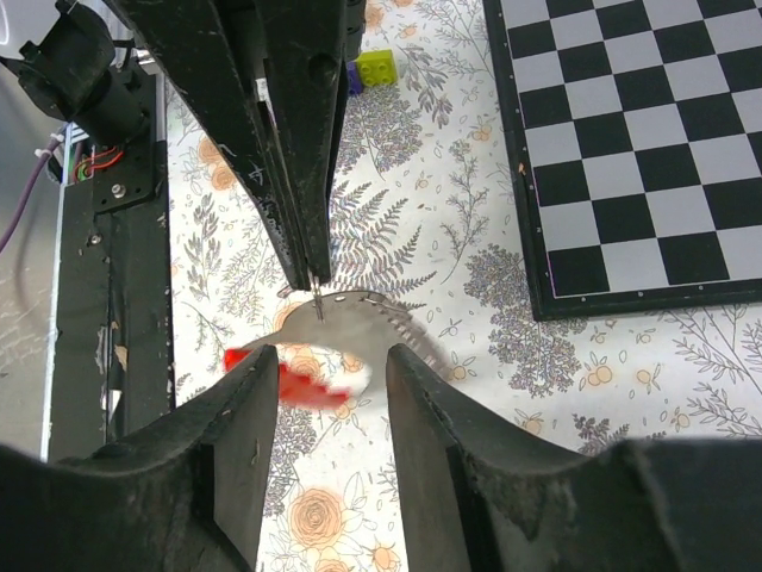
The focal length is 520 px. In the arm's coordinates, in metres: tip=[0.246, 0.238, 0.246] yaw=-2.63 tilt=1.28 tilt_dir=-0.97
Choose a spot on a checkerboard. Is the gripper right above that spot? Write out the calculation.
Checkerboard: at (668, 94)
Going straight down, the gripper lands at: (428, 443)
Error right in the image ≈ 0.199 m
Error up in the image ≈ 0.243 m
Image right, in the arm's axes = (cos(yaw), sin(yaw)) = (cos(-2.63), sin(-2.63)) = (-0.872, -0.490)
Image up, in the arm's axes = (-sin(yaw), cos(yaw)) = (0.490, -0.872)
Move = error right * image right + error up * image up = 0.199 * (-0.872, -0.490) + 0.243 * (0.490, -0.872) = (-0.054, -0.309) m
Goal = tip + move = (0.246, 0.238) + (-0.054, -0.309) = (0.192, -0.071) m
Length of the move = sqrt((-0.054)^2 + (-0.309)^2) = 0.314 m
Lined up (within 0.02 m)? 0.314 >= 0.02, so no
